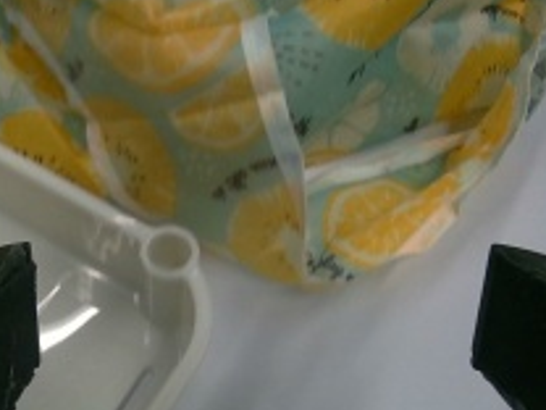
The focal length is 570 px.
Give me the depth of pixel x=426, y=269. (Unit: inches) 8.2 inches
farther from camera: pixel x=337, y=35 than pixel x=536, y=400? yes
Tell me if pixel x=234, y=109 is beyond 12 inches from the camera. no
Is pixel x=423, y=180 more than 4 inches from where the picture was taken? yes
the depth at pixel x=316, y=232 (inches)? 7.8 inches
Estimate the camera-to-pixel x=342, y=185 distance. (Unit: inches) 8.4 inches
